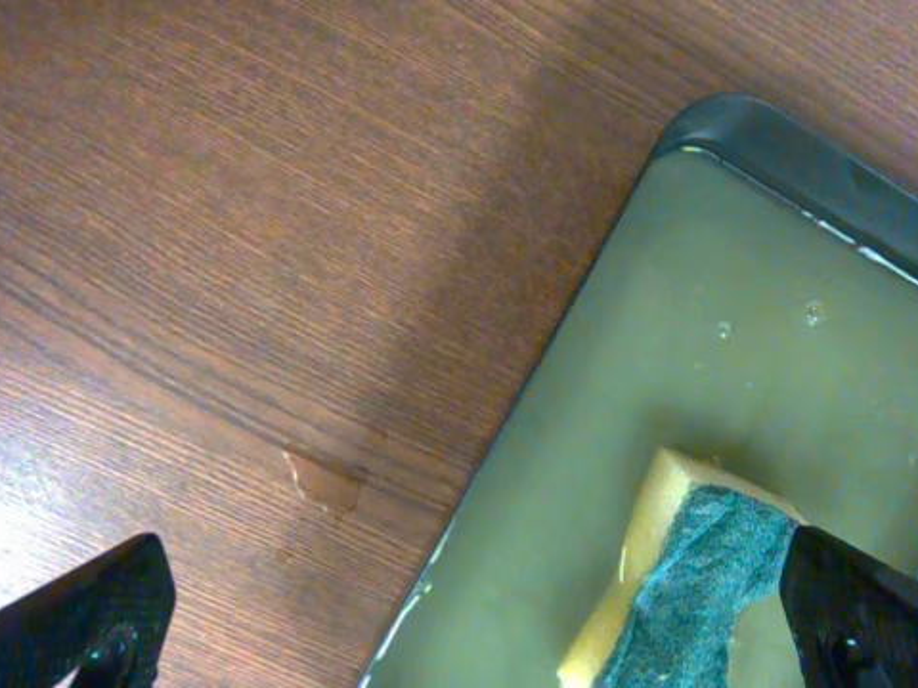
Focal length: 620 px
Question: State the distance between the gripper fingertips and the sponge at (712, 526). Reply in plain English.
Answer: The sponge at (712, 526) lies roughly 13.6 cm from the fingertips.

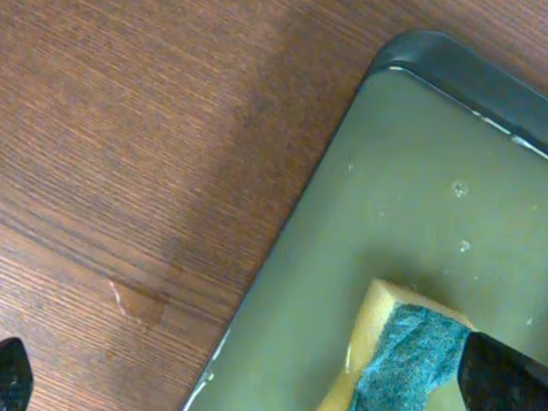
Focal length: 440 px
Question: State the distance between the gripper fingertips and the sponge at (410, 333). Reply in plain English.
Answer: The sponge at (410, 333) lies roughly 13.6 cm from the fingertips.

